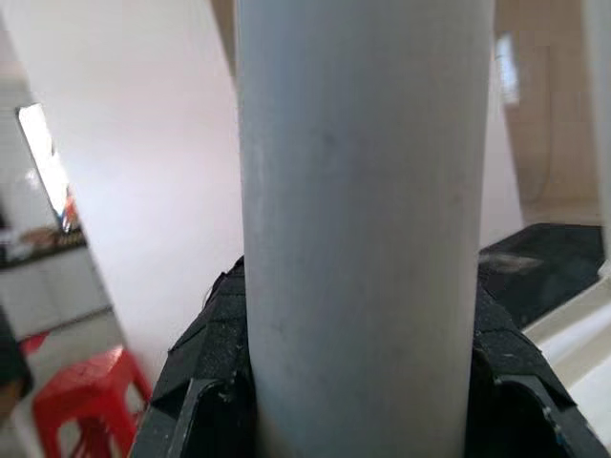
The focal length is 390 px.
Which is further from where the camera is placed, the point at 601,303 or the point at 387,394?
the point at 601,303

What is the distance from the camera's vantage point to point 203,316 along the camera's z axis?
0.234 feet

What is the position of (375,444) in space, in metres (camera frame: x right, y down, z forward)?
(0.010, 0.031, 0.055)

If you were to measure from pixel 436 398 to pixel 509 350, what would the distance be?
0.016 meters

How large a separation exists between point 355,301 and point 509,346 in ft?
0.100

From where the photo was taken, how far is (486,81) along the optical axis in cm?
5.7

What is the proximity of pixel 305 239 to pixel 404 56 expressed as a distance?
28 millimetres

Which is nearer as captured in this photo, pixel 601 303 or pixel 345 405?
pixel 345 405

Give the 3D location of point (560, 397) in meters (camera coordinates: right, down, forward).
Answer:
(0.038, 0.025, 0.057)

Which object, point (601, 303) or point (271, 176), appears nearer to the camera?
point (271, 176)

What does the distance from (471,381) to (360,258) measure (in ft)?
0.099

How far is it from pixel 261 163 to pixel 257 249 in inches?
0.50

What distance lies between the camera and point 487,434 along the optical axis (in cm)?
6.0

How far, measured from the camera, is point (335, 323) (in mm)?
53

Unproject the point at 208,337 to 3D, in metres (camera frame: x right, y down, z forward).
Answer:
(-0.016, 0.019, 0.064)

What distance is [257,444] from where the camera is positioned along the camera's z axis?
62 millimetres

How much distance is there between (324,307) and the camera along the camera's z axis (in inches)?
2.08

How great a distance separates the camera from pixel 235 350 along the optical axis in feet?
0.204

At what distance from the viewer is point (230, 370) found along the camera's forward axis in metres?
0.059

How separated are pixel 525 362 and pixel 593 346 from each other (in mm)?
450

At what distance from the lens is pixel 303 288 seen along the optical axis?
5.4 cm
